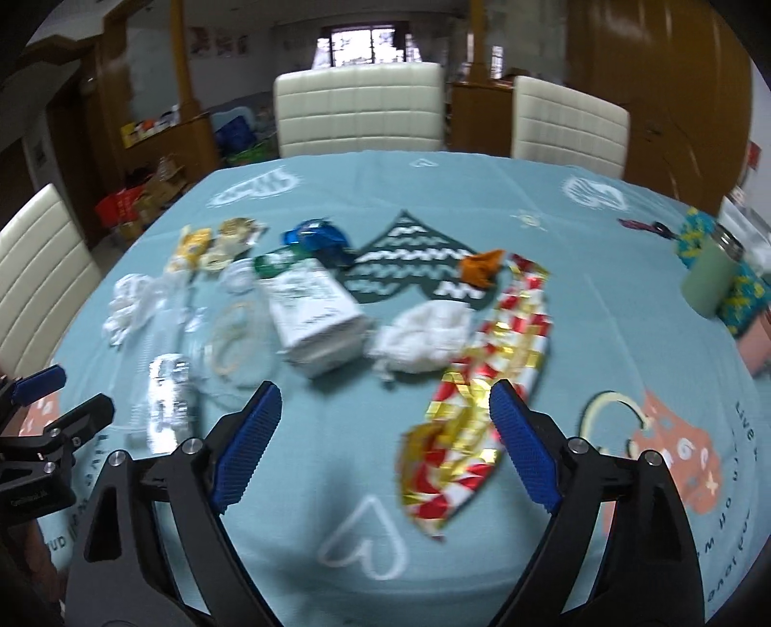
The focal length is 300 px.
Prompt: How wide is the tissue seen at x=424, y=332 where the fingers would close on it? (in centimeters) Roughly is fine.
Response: 4 cm.

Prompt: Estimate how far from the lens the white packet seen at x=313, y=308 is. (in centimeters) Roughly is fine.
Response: 18 cm.

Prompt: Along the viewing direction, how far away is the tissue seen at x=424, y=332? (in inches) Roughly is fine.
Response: 7 in.

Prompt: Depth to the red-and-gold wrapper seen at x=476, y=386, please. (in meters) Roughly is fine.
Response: 0.17 m.

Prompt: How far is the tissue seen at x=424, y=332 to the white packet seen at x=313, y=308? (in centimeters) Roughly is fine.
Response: 7 cm.

